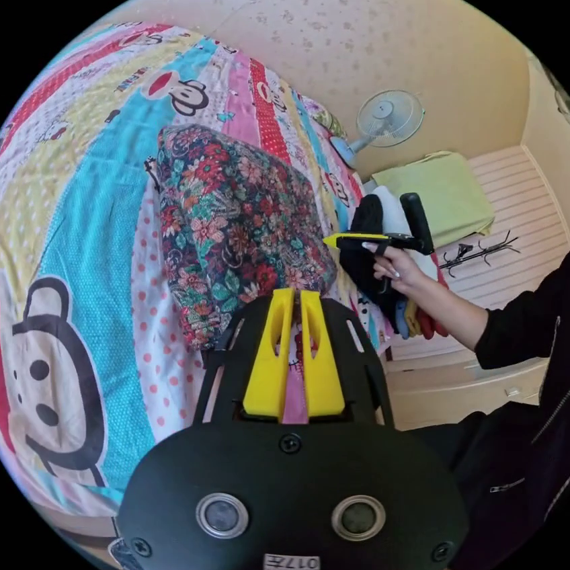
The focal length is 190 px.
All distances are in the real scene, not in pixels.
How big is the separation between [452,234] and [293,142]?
164.4 centimetres

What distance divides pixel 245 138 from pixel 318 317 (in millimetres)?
401

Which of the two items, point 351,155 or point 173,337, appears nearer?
point 173,337

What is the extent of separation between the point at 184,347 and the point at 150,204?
0.524 ft

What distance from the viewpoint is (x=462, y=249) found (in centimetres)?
119.0

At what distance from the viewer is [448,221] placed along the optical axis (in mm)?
1230

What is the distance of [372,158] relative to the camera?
1429 mm

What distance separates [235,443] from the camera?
0.043m

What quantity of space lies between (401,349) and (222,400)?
7.445ft

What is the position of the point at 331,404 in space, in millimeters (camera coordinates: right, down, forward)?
(16, 43, 59)

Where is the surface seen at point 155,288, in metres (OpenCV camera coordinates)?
(-0.123, 0.001, 0.157)

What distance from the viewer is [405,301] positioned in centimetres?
48.9

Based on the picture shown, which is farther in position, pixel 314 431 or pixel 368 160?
pixel 368 160

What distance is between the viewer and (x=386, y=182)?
1523mm

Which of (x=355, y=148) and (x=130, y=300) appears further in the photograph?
(x=355, y=148)

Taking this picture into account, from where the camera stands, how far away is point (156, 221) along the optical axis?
0.175 metres

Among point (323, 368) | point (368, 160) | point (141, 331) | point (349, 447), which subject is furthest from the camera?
point (368, 160)

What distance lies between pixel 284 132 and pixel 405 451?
66.7cm

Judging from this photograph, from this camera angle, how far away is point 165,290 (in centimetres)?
16.4

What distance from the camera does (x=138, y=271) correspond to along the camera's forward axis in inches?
5.82

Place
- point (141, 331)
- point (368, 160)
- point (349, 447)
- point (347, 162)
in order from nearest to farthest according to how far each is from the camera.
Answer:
1. point (349, 447)
2. point (141, 331)
3. point (347, 162)
4. point (368, 160)

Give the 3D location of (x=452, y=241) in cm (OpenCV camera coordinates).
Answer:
(149.3, -41.7, 126.6)

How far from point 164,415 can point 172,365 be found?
0.045 m
